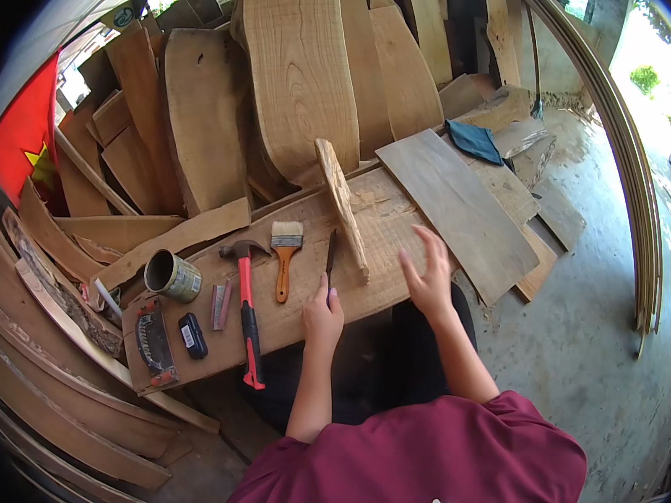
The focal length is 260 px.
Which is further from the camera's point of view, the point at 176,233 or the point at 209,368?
the point at 176,233

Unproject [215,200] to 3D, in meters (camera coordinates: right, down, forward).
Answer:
(-0.339, -0.145, 0.660)

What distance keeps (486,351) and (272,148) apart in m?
0.896

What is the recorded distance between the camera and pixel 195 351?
0.494 metres

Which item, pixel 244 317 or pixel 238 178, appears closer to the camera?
pixel 244 317

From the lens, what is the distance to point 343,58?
1.768 ft

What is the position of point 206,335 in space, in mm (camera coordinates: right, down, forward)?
(-302, 192, 524)

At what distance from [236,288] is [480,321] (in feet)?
2.471

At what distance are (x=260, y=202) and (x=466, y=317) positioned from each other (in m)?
0.648

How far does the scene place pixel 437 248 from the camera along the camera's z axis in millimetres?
386

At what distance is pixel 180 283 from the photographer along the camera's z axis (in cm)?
49.9

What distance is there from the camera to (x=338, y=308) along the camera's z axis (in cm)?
47.4

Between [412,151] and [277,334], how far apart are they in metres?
0.562

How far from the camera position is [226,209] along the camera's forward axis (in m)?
0.642

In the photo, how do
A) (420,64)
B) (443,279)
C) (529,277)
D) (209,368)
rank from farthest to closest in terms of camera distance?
(529,277)
(420,64)
(209,368)
(443,279)

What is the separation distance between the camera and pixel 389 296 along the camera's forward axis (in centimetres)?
52.1

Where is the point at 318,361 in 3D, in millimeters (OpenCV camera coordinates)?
(-31, 191, 418)

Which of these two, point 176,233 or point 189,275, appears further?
point 176,233

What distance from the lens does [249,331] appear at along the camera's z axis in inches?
19.85

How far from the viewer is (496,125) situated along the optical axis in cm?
73.9

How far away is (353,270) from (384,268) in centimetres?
6.6

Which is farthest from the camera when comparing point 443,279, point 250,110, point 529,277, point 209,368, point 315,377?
point 529,277

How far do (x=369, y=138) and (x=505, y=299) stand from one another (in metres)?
0.719
